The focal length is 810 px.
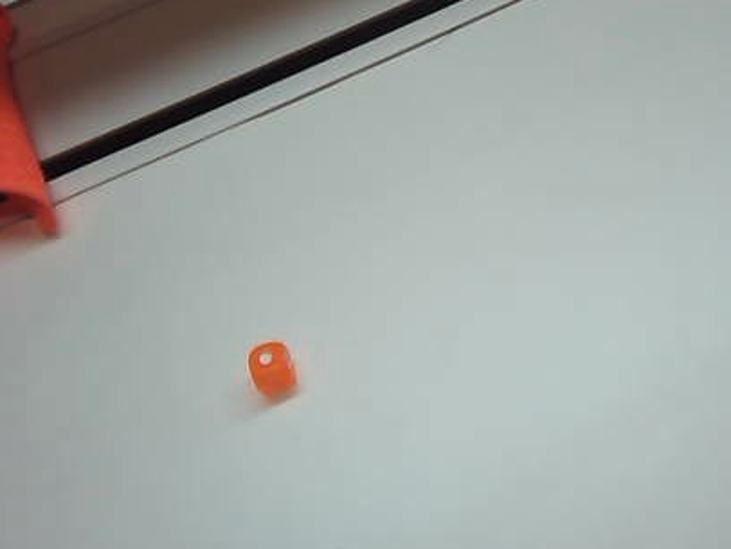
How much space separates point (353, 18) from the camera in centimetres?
35.9

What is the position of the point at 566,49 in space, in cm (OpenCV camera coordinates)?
(7.9, -8.9, 31.9)

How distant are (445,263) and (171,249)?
0.102 meters

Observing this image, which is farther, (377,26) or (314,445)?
(377,26)

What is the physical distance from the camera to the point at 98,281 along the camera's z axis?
30.2 centimetres

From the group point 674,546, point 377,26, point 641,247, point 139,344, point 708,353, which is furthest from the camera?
point 377,26

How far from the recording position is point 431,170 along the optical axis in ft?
0.977

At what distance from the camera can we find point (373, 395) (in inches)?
9.81

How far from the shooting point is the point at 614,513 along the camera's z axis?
212mm

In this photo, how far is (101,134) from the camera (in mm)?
351

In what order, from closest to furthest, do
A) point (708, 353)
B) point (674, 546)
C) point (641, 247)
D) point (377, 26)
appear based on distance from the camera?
point (674, 546), point (708, 353), point (641, 247), point (377, 26)

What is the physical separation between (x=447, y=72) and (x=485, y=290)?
0.352 ft

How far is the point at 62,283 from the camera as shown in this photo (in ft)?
1.003

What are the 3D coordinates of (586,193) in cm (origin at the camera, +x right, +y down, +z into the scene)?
(7.5, -2.8, 27.6)

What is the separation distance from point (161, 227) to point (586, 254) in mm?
156

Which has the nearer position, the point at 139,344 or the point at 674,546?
the point at 674,546

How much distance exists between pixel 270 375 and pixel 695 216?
145mm

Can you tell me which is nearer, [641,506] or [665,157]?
[641,506]

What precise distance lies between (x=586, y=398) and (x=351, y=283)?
87 millimetres

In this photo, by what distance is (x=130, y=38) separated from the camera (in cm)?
38.6

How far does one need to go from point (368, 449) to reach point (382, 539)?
0.027 metres

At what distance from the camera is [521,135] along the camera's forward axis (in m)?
0.298

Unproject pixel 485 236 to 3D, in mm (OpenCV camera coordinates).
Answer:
(41, -13, 275)
